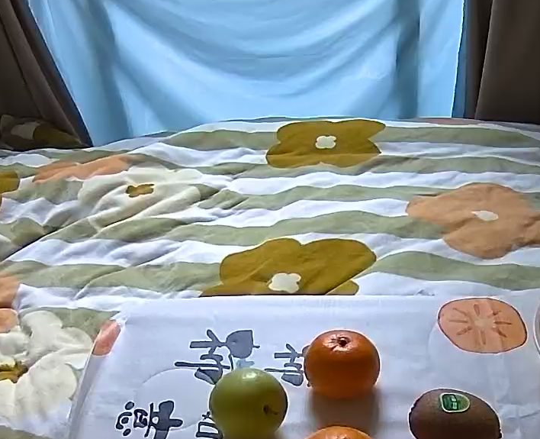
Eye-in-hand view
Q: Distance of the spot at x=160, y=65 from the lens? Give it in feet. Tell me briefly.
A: Along the camera's viewing axis, the spot at x=160, y=65 is 5.6 ft out.
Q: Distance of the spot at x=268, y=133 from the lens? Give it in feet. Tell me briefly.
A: Along the camera's viewing axis, the spot at x=268, y=133 is 4.6 ft out.
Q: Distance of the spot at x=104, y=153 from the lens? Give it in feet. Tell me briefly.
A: Along the camera's viewing axis, the spot at x=104, y=153 is 4.6 ft out.
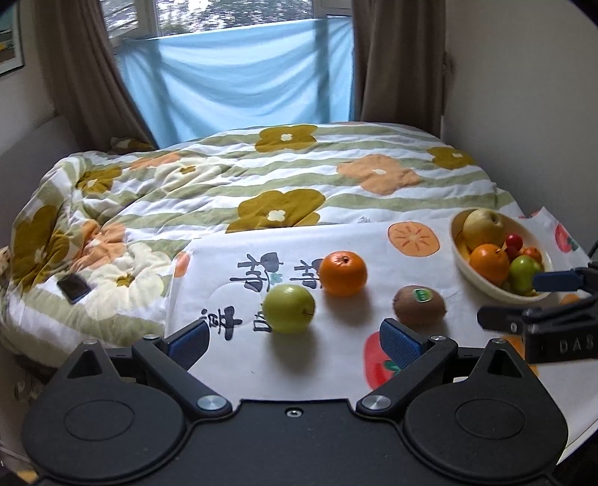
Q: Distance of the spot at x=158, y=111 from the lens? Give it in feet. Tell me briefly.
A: Along the camera's viewing axis, the spot at x=158, y=111 is 4.3 ft out.
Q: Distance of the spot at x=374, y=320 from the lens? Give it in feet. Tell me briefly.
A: Along the camera's viewing axis, the spot at x=374, y=320 is 1.0 ft out.
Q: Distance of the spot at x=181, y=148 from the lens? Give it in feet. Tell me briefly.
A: Along the camera's viewing axis, the spot at x=181, y=148 is 3.7 ft out.
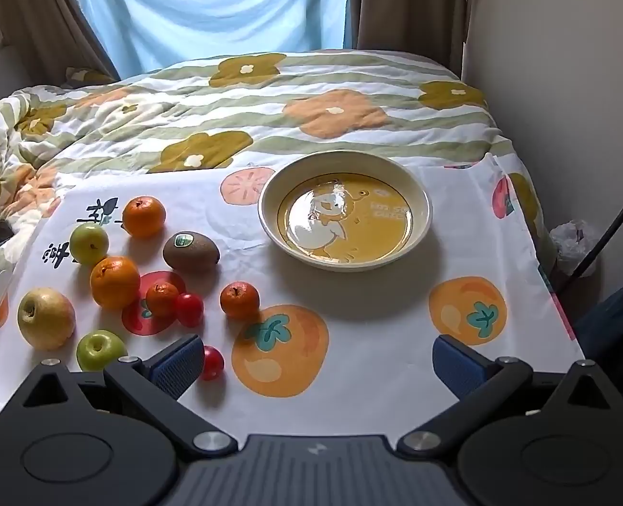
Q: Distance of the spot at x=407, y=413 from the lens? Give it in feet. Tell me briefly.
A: Along the camera's viewing axis, the spot at x=407, y=413 is 0.9 ft out.
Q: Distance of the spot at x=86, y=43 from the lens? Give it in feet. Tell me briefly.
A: Along the camera's viewing axis, the spot at x=86, y=43 is 4.1 ft out.
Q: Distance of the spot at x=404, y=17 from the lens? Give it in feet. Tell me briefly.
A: Along the camera's viewing axis, the spot at x=404, y=17 is 4.1 ft out.
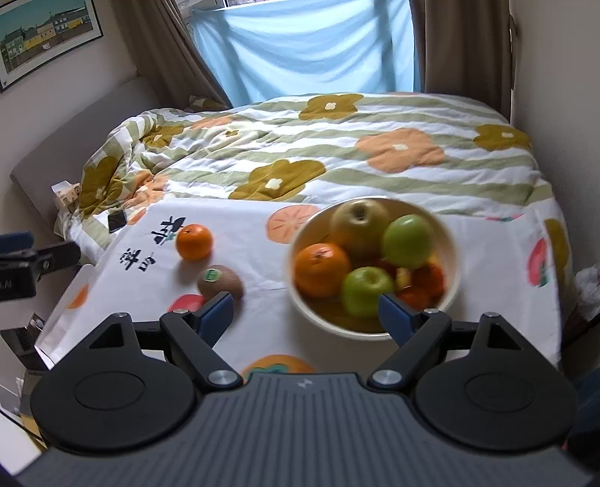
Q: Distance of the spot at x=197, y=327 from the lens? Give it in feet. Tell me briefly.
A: Along the camera's viewing axis, the spot at x=197, y=327 is 0.3 ft out.
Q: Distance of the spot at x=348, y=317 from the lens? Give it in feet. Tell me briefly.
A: Along the camera's viewing axis, the spot at x=348, y=317 is 0.9 ft out.
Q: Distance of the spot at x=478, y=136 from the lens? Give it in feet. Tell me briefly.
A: Along the camera's viewing axis, the spot at x=478, y=136 is 2.6 ft out.
